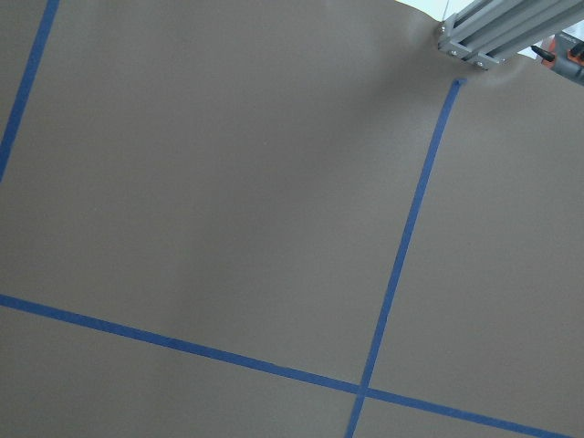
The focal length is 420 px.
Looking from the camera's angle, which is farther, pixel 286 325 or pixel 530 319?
pixel 530 319

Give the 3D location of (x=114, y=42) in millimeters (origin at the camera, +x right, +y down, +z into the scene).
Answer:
(-167, -168, 397)

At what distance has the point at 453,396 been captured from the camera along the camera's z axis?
47.2 centimetres

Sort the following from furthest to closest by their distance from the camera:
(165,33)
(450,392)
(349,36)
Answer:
(450,392) → (349,36) → (165,33)

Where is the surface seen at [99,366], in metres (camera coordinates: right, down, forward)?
(-0.184, 0.138, 0.405)

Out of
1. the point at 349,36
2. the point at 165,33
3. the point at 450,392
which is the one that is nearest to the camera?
the point at 165,33

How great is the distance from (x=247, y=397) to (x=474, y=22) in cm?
42.1

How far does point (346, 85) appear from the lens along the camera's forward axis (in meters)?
0.438

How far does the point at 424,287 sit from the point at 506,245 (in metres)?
0.108

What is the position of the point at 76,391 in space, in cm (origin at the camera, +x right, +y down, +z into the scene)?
(-20.5, 16.2, 40.2)

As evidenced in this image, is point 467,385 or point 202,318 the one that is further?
point 467,385

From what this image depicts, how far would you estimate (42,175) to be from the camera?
0.390m

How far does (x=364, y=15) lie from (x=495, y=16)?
0.128m

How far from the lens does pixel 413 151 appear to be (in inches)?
17.84

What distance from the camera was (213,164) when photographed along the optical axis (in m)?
0.417

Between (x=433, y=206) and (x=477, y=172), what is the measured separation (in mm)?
64

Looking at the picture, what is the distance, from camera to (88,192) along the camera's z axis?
0.398 meters

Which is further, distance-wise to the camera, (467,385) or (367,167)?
(467,385)

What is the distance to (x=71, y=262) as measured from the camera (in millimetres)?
397

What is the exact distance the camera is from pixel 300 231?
435 mm

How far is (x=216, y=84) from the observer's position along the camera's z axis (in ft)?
1.362

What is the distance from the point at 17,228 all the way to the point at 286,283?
0.256m

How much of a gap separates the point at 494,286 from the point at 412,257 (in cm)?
10.4
